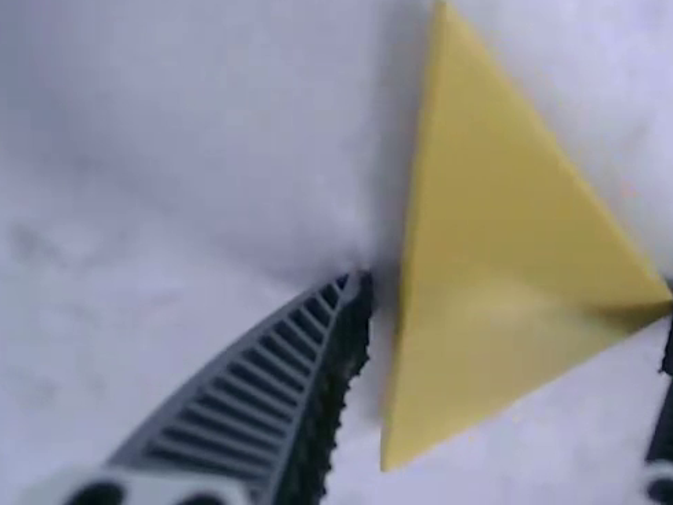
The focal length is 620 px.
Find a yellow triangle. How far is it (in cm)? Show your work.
Location: (526, 279)
Edge pixels: (407, 234), (645, 261)
Apparent size = sqrt((645 - 407)^2 + (261 - 234)^2) = 240 px
Real size ≈ 4.3 cm
Depth = focal length * real size / apparent size = 620 * 4.3 / 240 = 11.1 cm
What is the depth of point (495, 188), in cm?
10.6
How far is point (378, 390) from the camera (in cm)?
13.5
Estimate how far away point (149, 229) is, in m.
0.121
